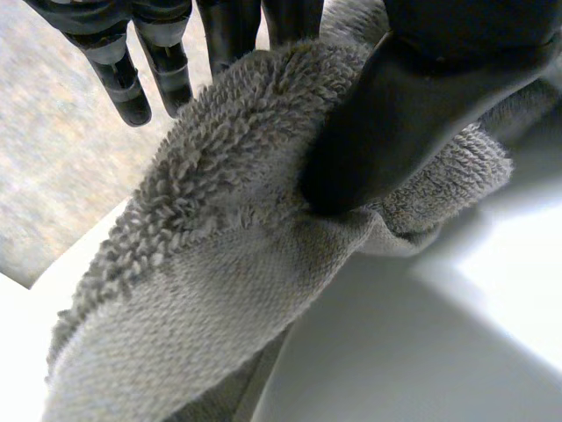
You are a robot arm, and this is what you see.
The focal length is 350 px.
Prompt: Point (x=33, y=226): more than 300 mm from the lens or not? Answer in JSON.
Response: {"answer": true}

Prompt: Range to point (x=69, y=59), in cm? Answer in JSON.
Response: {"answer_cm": 54.0}

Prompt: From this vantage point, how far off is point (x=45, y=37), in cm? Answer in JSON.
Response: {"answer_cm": 51.9}

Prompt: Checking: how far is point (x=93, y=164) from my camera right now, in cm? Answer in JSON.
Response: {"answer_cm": 60.0}

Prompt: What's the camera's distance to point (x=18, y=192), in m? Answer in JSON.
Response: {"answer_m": 0.568}

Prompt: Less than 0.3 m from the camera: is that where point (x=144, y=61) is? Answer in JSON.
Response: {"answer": false}

